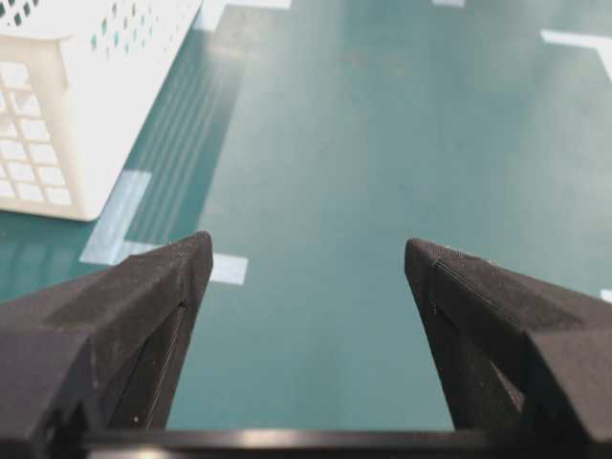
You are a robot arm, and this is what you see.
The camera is 26 cm above the table.
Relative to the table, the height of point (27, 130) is 7 cm.
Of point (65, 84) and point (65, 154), point (65, 154) is lower.
